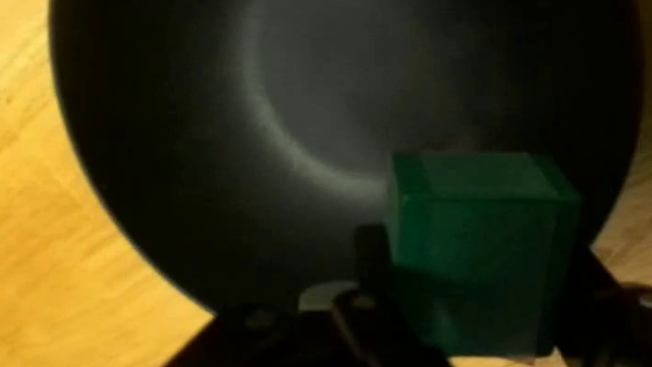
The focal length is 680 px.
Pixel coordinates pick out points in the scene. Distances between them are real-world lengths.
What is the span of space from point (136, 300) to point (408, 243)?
0.224m

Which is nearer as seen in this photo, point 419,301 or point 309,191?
point 419,301

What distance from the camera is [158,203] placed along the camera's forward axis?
0.253 metres

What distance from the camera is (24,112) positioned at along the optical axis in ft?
1.005

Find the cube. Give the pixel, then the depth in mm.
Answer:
(479, 258), 136 mm

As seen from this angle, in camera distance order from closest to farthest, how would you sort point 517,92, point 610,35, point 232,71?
1. point 610,35
2. point 517,92
3. point 232,71

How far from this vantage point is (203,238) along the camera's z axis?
25.8cm

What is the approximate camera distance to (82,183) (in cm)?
31.3

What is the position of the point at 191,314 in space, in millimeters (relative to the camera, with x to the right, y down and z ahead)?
(-64, 63, 321)

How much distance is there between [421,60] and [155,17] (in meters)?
0.093

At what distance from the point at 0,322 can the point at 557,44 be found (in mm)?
309

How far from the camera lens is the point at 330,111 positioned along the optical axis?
0.262 metres

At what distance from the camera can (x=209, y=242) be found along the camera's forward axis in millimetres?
258

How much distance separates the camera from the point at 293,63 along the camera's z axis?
0.851 ft

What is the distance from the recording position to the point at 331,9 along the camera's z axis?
0.816 feet

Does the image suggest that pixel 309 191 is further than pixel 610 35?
Yes

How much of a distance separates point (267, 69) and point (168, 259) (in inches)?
3.19

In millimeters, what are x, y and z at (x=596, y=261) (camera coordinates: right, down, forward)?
(58, 17, 143)
